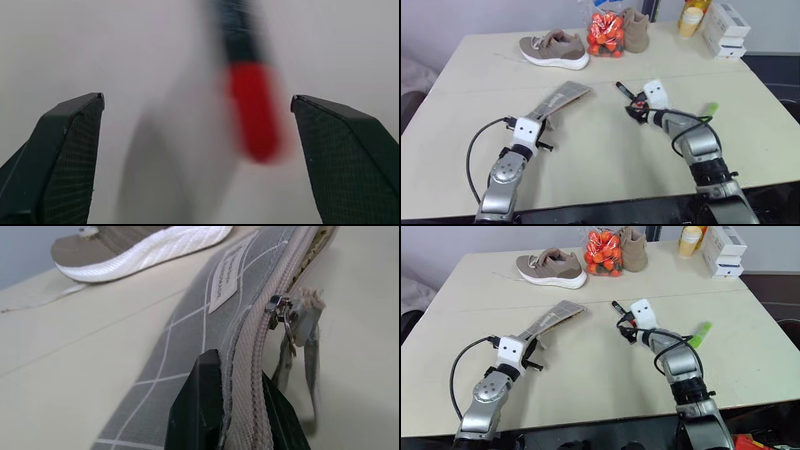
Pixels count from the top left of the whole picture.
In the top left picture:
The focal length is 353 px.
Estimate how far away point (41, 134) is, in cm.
7.1
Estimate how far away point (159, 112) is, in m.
0.123
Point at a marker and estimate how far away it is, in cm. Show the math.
Location: (236, 55)
Endpoints: (220, 40), (254, 32)
Size in pixels = √((254 - 220)² + (40 - 32)²) = 35 px
Real size ≈ 1.4 cm
Depth = focal length · real size / size in pixels = 353 · 1.4 / 35 = 14.1 cm
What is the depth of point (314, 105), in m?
0.088
